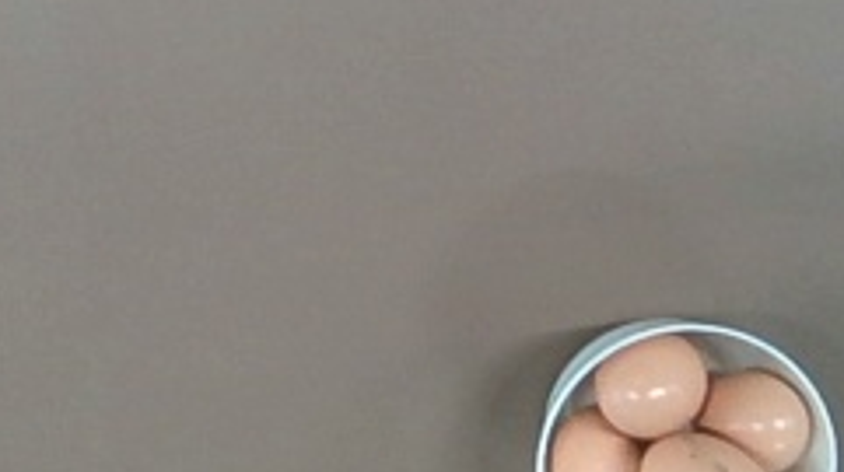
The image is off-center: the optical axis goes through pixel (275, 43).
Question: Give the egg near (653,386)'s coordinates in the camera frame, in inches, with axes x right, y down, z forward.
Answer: (5.8, 5.3, 20.9)

